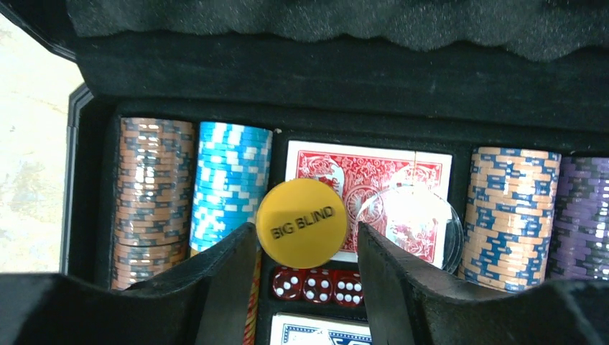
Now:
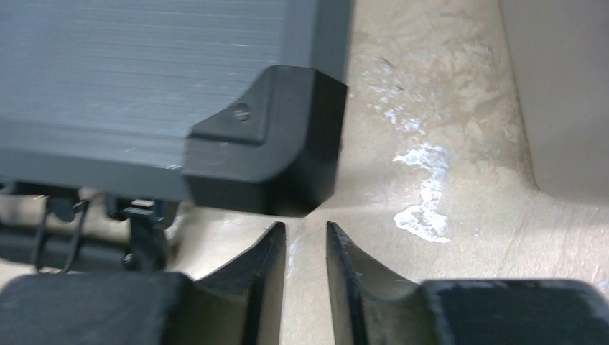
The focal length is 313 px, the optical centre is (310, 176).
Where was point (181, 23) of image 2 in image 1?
out of view
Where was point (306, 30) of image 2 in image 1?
out of view
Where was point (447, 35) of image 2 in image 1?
out of view
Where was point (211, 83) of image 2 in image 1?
out of view
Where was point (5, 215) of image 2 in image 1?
out of view
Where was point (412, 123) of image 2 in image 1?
out of view
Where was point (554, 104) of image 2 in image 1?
out of view
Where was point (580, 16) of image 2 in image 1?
out of view
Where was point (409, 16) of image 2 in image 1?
out of view
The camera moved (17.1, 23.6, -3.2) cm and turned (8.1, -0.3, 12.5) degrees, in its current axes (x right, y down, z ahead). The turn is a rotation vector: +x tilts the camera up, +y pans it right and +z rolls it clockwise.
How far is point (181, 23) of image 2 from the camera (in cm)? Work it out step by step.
Same point in image 1: out of view, so can't triangulate
Depth by eye: about 10.5 cm
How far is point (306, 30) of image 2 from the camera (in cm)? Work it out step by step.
Same point in image 1: out of view, so can't triangulate
Depth by eye: about 10.0 cm
